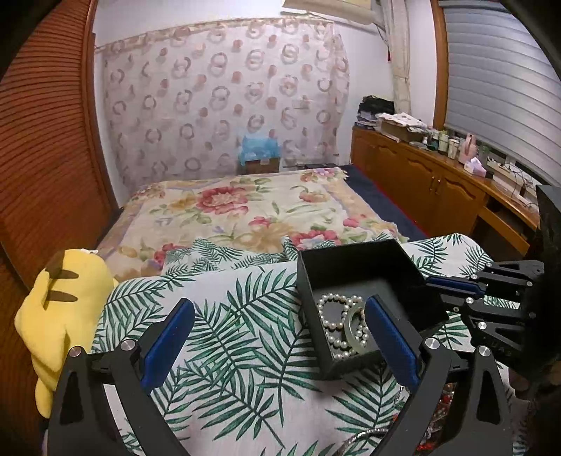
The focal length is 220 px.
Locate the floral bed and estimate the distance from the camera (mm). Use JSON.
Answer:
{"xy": [238, 218], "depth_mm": 920}

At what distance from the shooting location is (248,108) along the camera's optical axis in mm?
1659

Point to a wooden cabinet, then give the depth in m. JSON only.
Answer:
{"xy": [438, 189], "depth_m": 1.137}

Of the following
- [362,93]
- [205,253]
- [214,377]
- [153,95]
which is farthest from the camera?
[362,93]

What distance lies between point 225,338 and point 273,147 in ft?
6.199

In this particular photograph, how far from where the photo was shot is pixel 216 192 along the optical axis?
1.130m

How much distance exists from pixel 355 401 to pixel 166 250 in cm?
77.1

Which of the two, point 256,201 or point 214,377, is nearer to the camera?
point 214,377

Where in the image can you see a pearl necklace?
(333, 316)

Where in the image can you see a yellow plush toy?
(60, 309)

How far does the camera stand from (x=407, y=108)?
151.1 cm

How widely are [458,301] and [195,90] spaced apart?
204.4 cm

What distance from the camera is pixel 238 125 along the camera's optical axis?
1732 millimetres

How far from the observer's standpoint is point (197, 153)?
1763mm

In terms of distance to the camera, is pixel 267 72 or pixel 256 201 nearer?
pixel 256 201

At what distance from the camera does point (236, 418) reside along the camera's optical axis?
5.48 inches

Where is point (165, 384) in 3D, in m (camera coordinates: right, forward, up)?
(-0.115, 0.158, -0.146)

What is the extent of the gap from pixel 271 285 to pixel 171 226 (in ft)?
2.518

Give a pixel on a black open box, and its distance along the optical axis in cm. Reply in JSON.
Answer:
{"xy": [354, 267], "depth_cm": 25.5}

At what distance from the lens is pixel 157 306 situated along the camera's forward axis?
0.234 metres

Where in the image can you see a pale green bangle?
[352,330]

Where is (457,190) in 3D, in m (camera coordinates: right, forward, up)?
(1.106, 0.987, 0.299)

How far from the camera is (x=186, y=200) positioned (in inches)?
41.70
